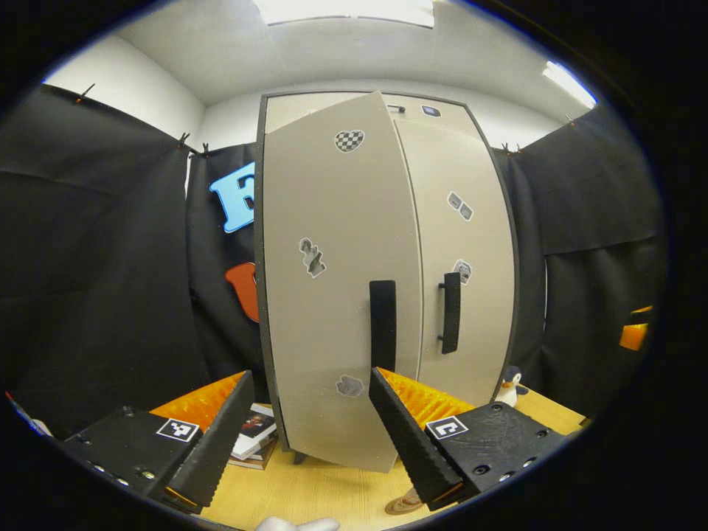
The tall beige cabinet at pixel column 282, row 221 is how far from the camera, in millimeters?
361 mm

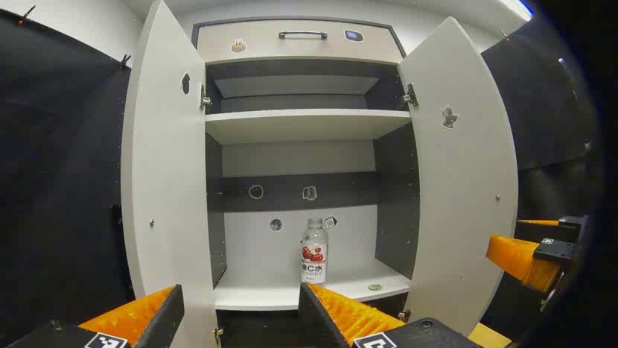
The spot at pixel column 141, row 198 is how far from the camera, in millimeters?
188 mm

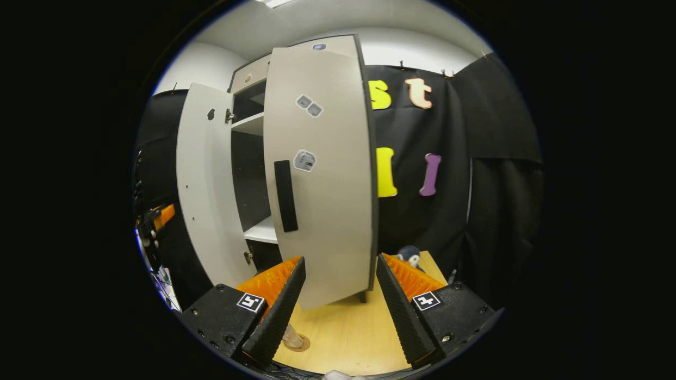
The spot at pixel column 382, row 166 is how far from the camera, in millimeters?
881 mm

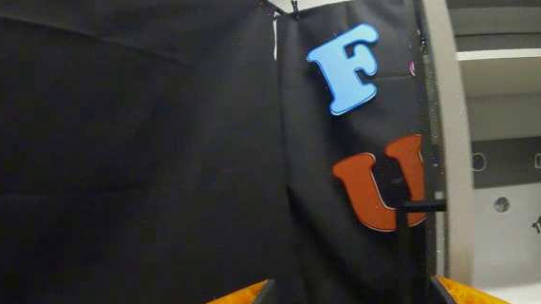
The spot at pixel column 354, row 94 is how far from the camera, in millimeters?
1010 mm

